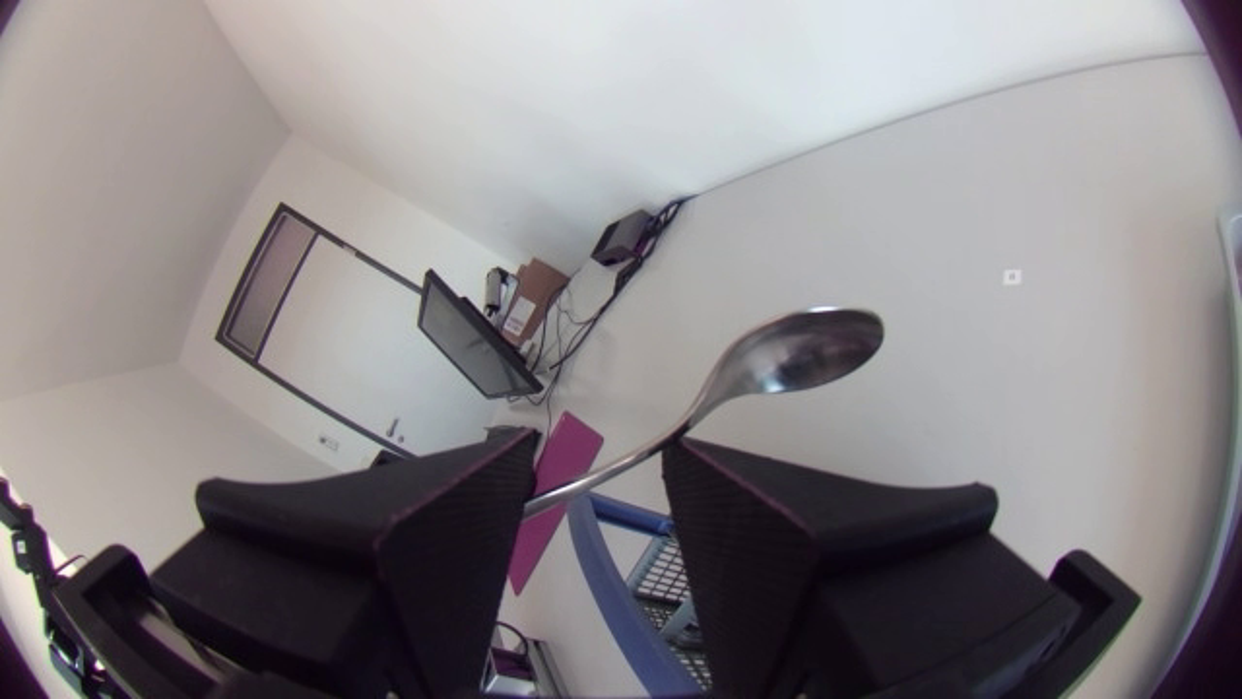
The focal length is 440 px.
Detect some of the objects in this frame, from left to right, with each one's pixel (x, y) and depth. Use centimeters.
1. white door: [346, 332], 251.7 cm
2. black monitor: [455, 325], 108.7 cm
3. cardboard box: [538, 282], 239.0 cm
4. pink board: [571, 445], 85.7 cm

